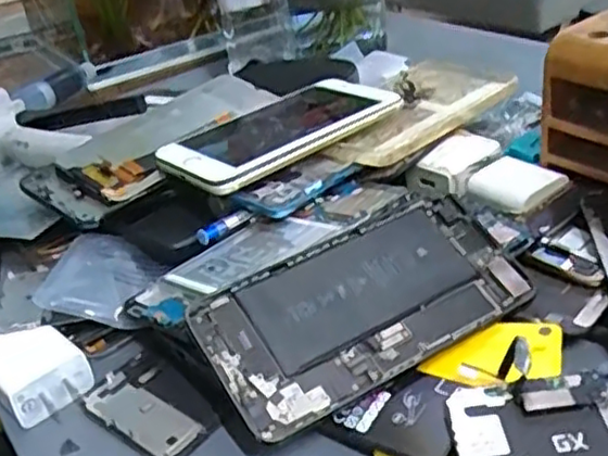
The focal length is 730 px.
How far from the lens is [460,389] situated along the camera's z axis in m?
0.303

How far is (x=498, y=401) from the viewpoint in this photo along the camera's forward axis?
29.6cm

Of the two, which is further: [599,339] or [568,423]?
[599,339]

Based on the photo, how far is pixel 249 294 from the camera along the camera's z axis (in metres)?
0.338

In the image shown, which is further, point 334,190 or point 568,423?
point 334,190

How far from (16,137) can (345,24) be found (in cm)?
33.7

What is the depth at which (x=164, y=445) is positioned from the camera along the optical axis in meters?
0.323

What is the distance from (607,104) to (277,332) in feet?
0.747

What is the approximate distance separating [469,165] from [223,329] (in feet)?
0.677

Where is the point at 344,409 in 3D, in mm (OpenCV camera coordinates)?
(17, 77, 310)

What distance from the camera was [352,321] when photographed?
0.333m

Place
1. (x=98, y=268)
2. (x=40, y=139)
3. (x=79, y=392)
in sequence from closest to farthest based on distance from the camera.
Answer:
(x=79, y=392)
(x=98, y=268)
(x=40, y=139)

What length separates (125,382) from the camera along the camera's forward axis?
36.1 centimetres

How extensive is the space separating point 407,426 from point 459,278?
84mm

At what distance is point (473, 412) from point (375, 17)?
0.504 metres

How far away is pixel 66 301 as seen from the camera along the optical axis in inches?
15.11

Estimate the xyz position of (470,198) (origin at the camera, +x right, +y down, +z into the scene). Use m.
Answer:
(0.096, -0.017, 0.422)

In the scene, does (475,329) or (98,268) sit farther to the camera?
(98,268)

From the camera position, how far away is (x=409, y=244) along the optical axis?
359 mm

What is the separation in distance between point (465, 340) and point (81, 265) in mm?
218

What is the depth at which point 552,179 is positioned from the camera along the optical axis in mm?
422

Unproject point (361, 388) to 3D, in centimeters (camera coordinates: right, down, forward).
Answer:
(2.5, 6.9, 31.5)

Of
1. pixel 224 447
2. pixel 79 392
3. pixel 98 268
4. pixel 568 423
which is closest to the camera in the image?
pixel 568 423
